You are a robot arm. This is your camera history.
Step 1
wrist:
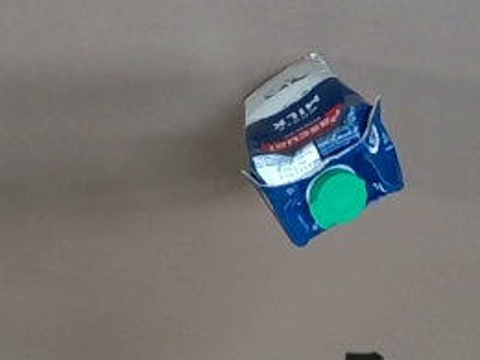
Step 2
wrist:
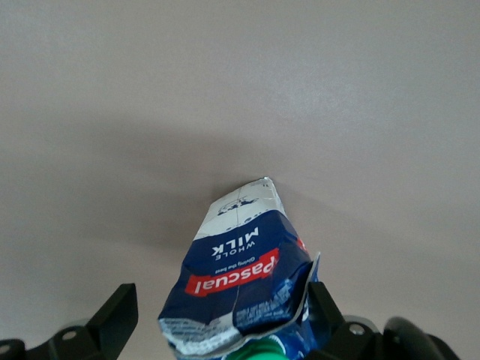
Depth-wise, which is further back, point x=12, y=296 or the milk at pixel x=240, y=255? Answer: Point x=12, y=296
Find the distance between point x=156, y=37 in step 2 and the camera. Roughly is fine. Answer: 29 cm
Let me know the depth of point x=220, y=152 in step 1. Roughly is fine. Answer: 61 cm
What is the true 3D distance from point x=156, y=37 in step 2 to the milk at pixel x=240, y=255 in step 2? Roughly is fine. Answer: 23 cm
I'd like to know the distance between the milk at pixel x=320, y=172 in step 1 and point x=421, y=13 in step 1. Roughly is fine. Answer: 23 cm
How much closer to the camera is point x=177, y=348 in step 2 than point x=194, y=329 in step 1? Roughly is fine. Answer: 53 cm
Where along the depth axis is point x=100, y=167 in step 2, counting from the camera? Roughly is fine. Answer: 32 cm
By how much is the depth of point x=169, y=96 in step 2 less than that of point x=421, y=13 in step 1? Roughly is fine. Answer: 28 cm
